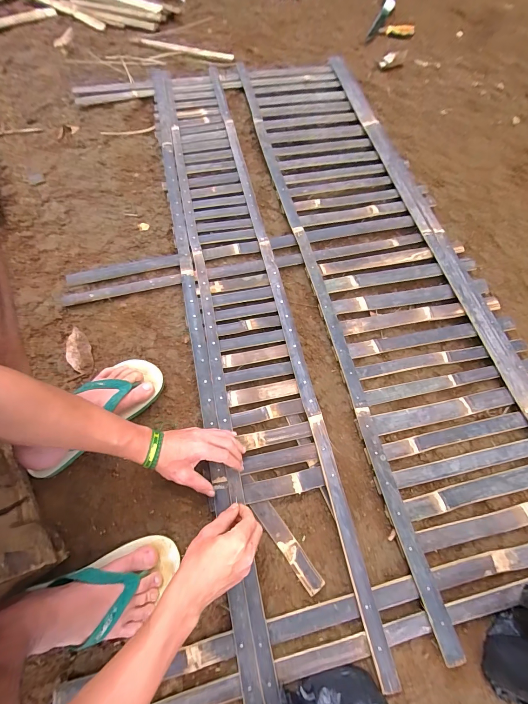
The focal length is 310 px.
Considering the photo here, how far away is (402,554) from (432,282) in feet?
1.853

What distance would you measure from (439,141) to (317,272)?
0.683m

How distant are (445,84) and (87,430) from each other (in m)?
1.513

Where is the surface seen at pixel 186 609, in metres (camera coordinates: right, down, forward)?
(-0.091, 0.303, 0.361)

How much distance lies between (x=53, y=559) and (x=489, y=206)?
4.040ft

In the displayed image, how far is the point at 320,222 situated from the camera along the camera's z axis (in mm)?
786

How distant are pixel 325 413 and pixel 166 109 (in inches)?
38.73

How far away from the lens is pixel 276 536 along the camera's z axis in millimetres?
504

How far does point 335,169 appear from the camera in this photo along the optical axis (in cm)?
86.6

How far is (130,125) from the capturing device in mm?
925

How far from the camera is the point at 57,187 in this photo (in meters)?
0.800

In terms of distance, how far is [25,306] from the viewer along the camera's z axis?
2.146 ft

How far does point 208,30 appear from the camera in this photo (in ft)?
3.857

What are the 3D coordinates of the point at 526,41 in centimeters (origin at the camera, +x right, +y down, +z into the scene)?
(101.3, -120.1, 124.8)

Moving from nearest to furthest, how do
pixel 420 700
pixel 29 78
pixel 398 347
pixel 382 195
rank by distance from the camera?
pixel 420 700, pixel 398 347, pixel 382 195, pixel 29 78

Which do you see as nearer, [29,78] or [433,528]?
[433,528]

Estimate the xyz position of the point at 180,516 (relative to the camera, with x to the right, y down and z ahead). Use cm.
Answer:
(-14.1, 27.7, 51.6)

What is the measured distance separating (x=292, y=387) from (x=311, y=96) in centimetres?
95.6

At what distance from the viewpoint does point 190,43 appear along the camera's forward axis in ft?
3.605

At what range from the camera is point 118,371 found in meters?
0.573

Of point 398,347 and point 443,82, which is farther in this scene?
point 443,82

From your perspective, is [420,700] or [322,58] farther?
[322,58]

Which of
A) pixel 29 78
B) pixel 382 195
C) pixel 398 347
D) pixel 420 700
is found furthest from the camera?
pixel 29 78
